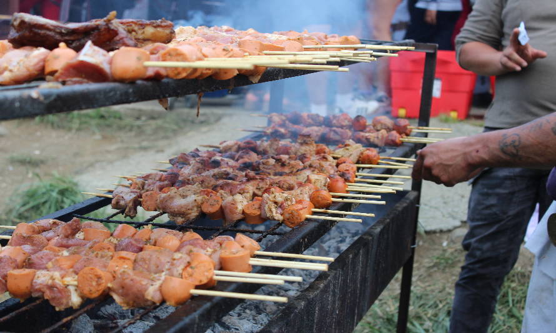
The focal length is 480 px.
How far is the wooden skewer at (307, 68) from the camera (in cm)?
210.4
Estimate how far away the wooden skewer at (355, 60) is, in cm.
262.5
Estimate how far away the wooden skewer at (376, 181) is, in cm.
300.8
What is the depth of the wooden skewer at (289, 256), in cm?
199.6
